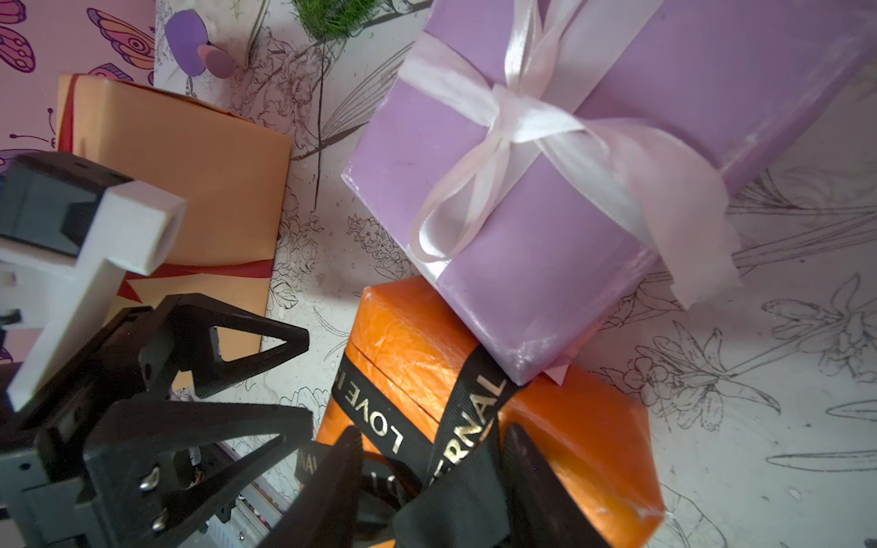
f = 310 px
What is the black bow @ x=450, y=508's position relative to the fingertips, in the tool frame in cm?
Right: 0.6 cm; down: 3.1 cm; back: 0.1 cm.
Which way, and how far, should the hand shift sideways to be centered on the orange box @ x=584, y=426 in cm?
Right: 5.6 cm.
Would the orange box @ x=584, y=426 remain out ahead of the end effector after it moves 3.1 cm forward? Answer yes or no.
No.
